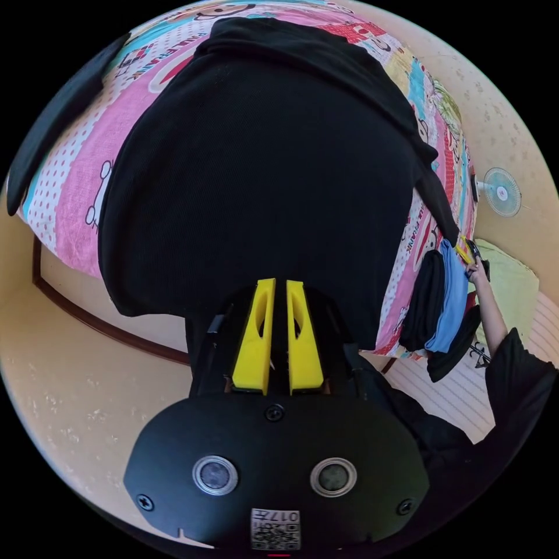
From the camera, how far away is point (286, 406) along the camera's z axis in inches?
1.86

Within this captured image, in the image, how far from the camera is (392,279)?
31.6 centimetres

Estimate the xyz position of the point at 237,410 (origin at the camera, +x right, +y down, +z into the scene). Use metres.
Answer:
(-0.016, 0.043, 0.045)

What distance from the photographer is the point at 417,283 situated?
375 millimetres

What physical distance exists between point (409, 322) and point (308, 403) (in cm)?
51.1

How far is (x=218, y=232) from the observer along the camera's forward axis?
0.15 m

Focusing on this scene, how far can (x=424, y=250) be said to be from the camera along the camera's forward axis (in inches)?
13.95

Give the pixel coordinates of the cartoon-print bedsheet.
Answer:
(75, 204)

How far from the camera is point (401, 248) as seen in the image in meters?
0.31

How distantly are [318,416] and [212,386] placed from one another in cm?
4.4

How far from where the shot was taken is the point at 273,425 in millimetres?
42

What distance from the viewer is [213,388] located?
2.24 inches

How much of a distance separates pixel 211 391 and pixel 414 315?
0.53 meters

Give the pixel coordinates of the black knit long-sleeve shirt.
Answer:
[262, 169]

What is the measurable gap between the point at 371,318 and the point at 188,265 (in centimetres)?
30.6

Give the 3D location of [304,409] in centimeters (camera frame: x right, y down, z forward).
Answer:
(0.7, 4.3, 4.7)
